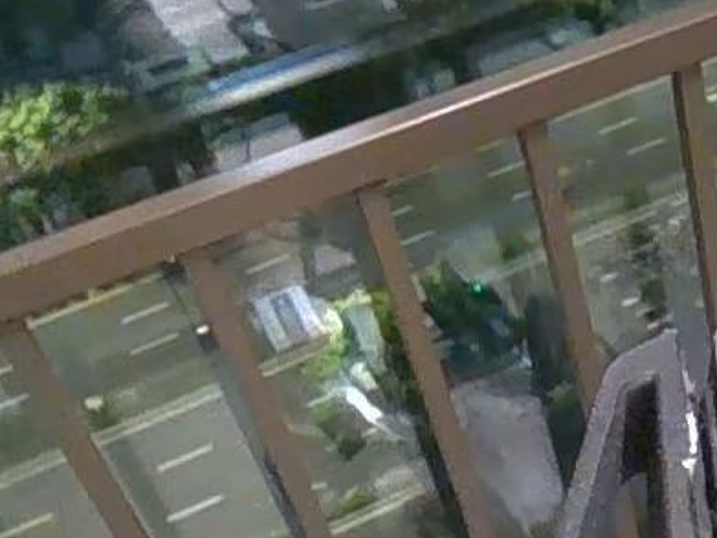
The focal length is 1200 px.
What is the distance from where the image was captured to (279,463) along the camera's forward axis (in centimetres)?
93.3

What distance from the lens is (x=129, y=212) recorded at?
83.7cm

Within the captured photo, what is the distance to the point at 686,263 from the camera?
971 mm

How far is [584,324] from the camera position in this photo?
3.147 ft

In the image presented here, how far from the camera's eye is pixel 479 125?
0.86 m

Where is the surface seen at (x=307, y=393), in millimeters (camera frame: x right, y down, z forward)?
(-37, 95, 921)

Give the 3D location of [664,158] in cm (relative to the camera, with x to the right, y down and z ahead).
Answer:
(23.6, -8.6, 91.8)

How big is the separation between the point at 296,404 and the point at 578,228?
25.5cm

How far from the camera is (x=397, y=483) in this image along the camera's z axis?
981mm

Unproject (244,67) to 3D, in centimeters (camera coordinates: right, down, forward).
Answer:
(-7.0, -13.0, 83.8)

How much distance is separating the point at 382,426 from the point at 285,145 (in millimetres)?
235

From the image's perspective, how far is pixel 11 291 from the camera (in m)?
0.82

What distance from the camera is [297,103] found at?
2.810 feet

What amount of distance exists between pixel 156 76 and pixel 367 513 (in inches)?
15.03

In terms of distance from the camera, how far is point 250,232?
0.84 metres
